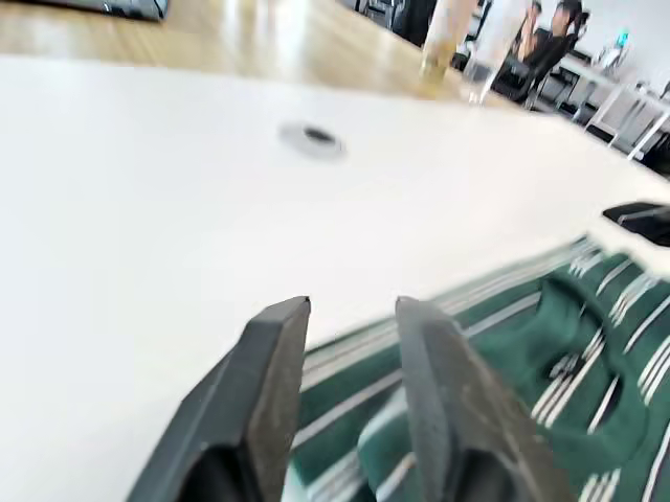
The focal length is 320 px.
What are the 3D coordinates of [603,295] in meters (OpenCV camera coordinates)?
(0.202, 0.017, 0.246)

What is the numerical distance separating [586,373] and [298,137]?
0.911 feet

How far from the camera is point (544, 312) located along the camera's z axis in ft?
0.699

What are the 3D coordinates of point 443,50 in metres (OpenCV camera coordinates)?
(0.192, -0.429, 0.611)

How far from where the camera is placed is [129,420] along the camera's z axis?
114 mm

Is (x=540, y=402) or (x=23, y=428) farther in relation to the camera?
(x=540, y=402)

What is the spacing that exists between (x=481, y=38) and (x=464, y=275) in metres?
0.533

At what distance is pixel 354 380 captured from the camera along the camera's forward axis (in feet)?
0.462

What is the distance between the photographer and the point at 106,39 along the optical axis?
0.307m

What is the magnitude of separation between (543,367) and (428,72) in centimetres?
65.3

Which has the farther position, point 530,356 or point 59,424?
point 530,356

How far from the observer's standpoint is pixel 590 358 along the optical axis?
0.195 metres

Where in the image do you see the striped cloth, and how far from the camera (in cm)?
(543, 345), 18.9 cm

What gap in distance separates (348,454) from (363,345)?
5.2cm

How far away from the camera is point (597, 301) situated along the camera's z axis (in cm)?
23.6

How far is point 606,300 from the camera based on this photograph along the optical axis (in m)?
0.241

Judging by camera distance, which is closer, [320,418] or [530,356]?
[320,418]

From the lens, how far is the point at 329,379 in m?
0.138
